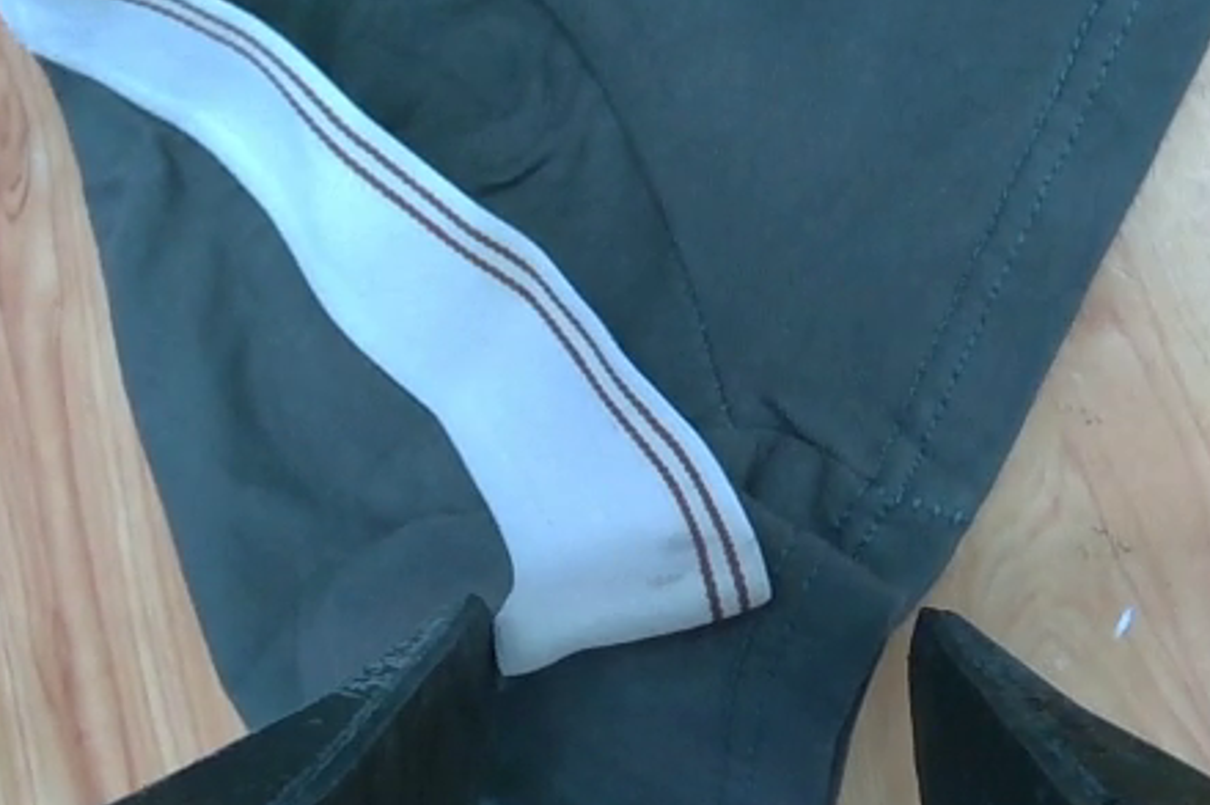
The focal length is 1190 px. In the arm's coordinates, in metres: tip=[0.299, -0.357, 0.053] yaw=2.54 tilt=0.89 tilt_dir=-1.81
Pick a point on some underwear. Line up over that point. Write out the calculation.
Underwear: pixel (614, 138)
Spot straight below the gripper: (786, 595)
Offset right in the image ~ -0.030 m
Offset up in the image ~ 0.069 m
Image right, in the arm's axes = (cos(yaw), sin(yaw)) = (cos(2.54), sin(2.54)) = (-0.824, 0.566)
Image up, in the arm's axes = (-sin(yaw), cos(yaw)) = (-0.566, -0.824)
Move = offset right * image right + offset up * image up = -0.030 * (-0.824, 0.566) + 0.069 * (-0.566, -0.824) = (-0.014, -0.074) m
New position = tip + move = (0.299, -0.357) + (-0.014, -0.074) = (0.285, -0.431) m
Length of the move = sqrt((-0.014)**2 + (-0.074)**2) = 0.075 m
Lined up before the move (within 0.02 m)? 0.075 >= 0.02, so no
